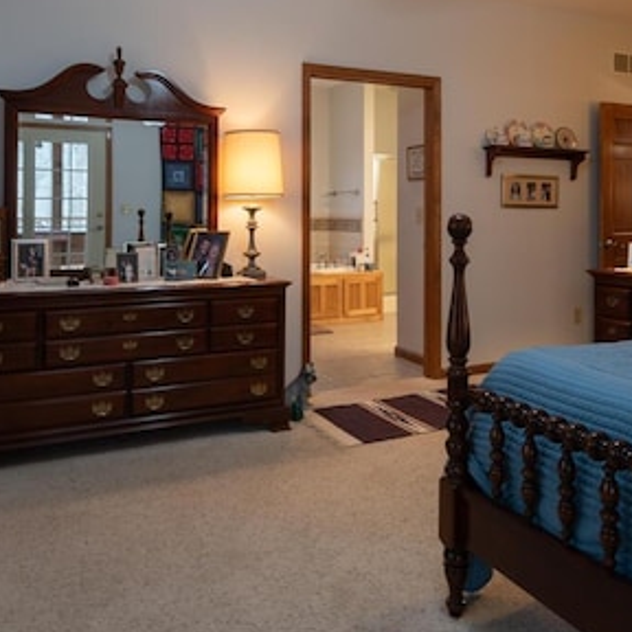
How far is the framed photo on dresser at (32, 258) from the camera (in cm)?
339.1
